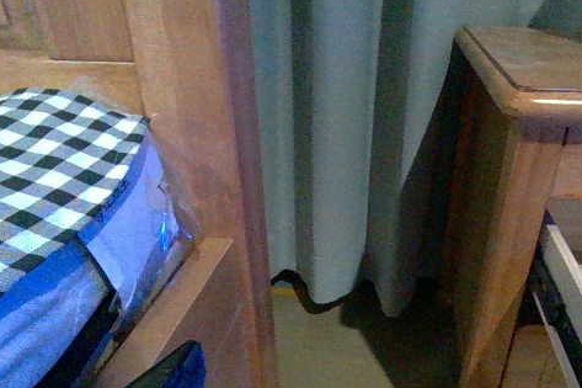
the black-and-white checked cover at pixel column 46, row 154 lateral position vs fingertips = 171 mm left
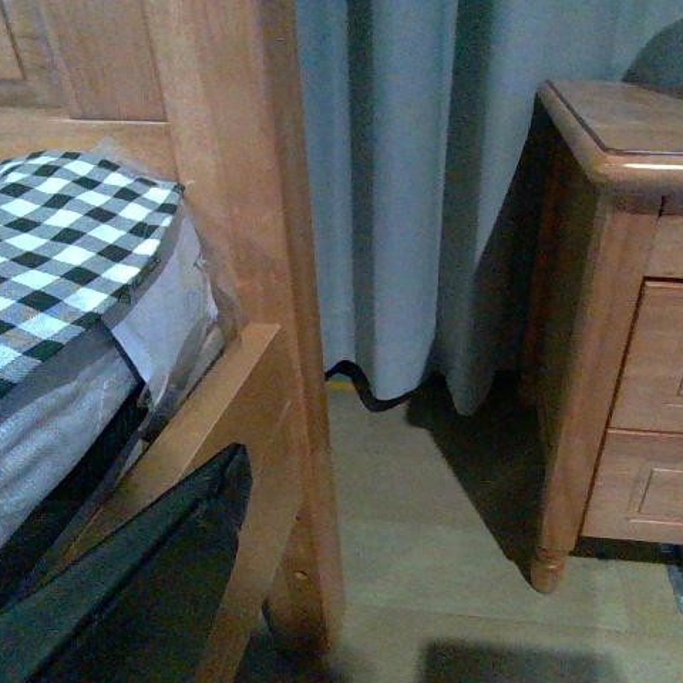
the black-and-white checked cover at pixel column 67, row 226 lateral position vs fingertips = 171 mm left
